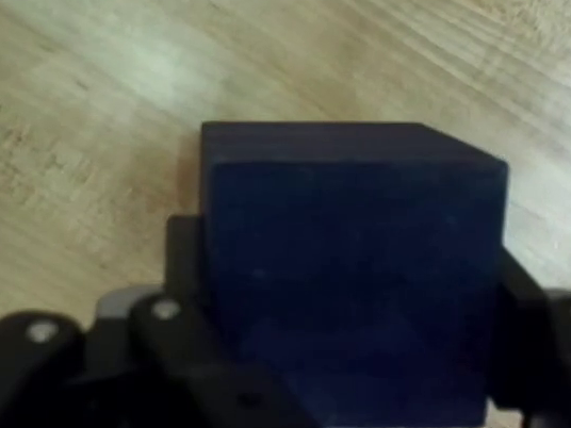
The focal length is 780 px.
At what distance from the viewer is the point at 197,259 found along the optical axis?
0.464 feet

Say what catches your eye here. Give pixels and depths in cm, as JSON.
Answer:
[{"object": "blue block", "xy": [357, 287], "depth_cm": 14.3}]

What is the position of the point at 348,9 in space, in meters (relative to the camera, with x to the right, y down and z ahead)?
(0.019, -0.064, 0.246)

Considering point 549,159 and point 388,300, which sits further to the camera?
point 549,159

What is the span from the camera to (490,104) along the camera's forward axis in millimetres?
257

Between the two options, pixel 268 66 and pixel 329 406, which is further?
pixel 268 66

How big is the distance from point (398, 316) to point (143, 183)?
132mm

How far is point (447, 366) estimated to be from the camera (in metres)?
0.148

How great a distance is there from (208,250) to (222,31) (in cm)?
12.4

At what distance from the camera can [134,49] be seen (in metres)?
0.245

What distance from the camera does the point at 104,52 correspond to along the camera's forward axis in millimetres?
244

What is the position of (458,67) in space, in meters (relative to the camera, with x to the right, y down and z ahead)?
(0.054, -0.046, 0.253)

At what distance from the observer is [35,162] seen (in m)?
0.251

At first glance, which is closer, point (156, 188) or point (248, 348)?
point (248, 348)

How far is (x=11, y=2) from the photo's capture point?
9.39 inches

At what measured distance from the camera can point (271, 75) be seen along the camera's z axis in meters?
0.250

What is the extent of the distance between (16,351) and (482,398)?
0.283ft

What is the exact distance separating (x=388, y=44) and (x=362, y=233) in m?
0.124
